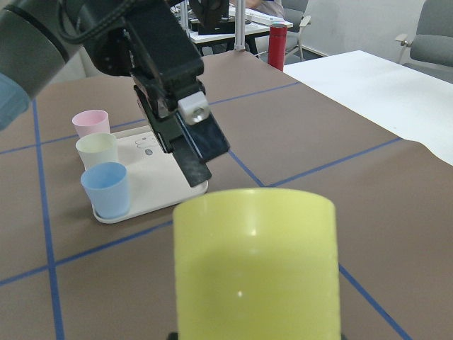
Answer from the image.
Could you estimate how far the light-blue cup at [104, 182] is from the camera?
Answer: The light-blue cup at [104, 182] sits about 0.602 metres away.
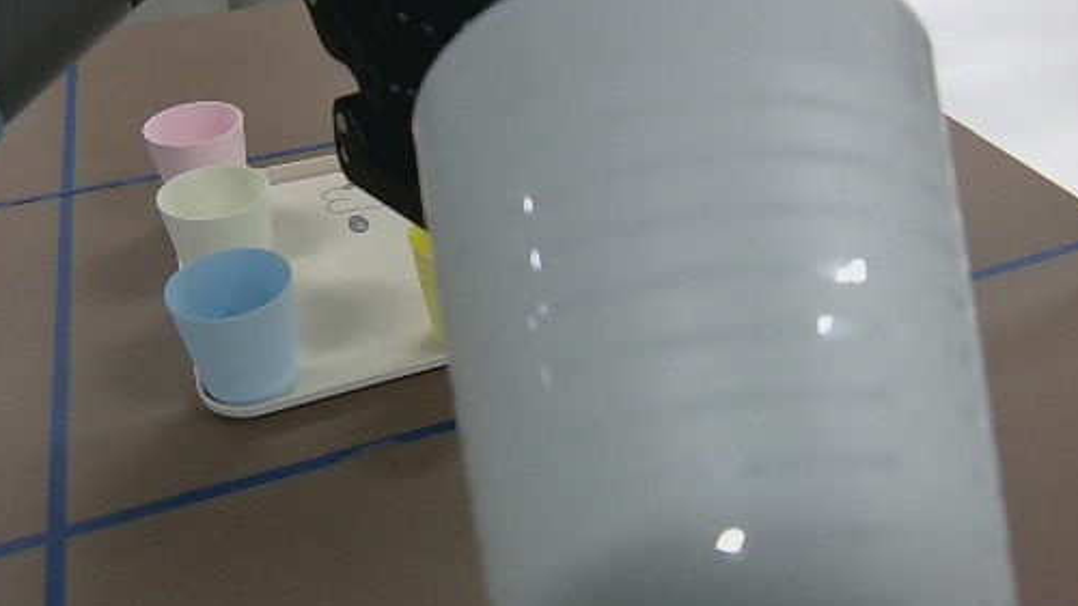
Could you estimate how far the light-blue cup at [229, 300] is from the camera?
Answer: The light-blue cup at [229, 300] sits about 0.653 metres away.
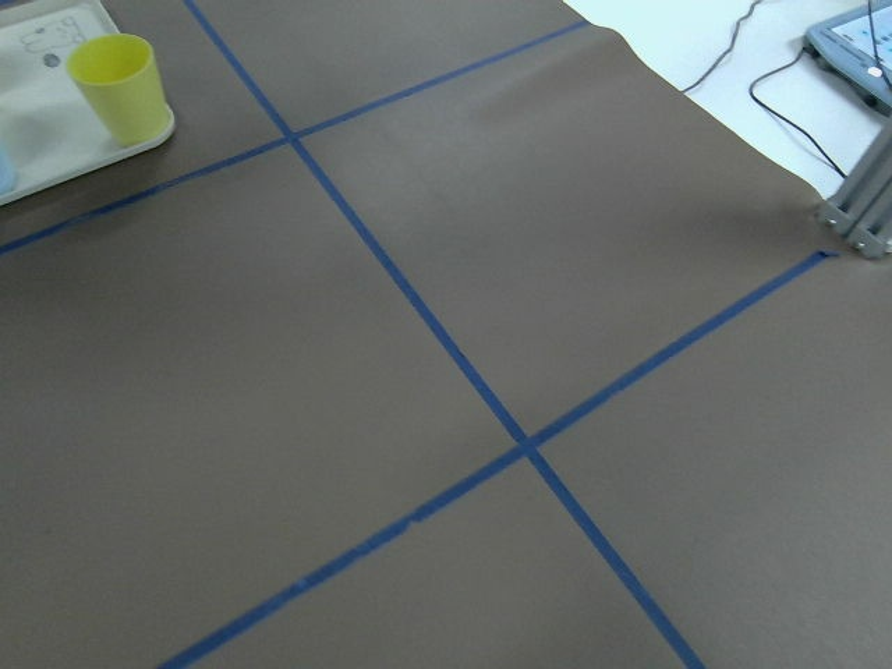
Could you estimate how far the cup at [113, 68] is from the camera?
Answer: The cup at [113, 68] sits about 0.622 metres away.
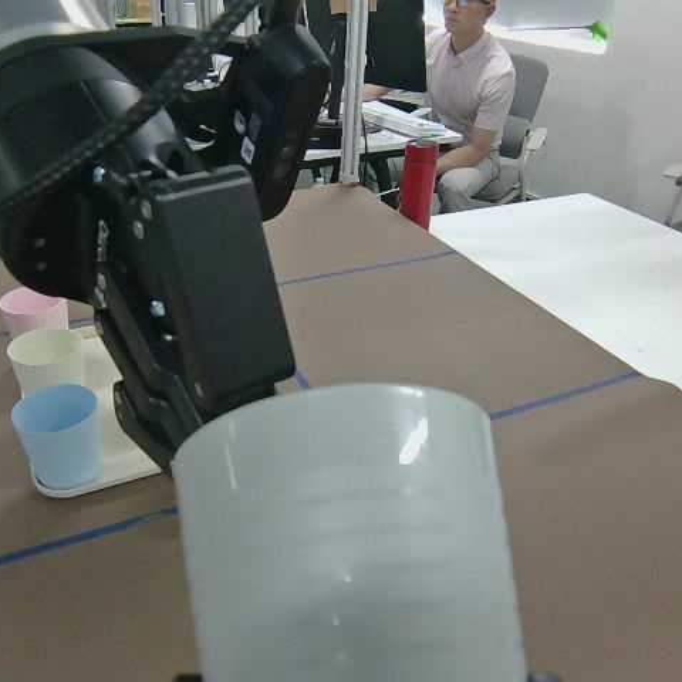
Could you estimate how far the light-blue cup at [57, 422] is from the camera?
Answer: The light-blue cup at [57, 422] sits about 0.648 metres away.
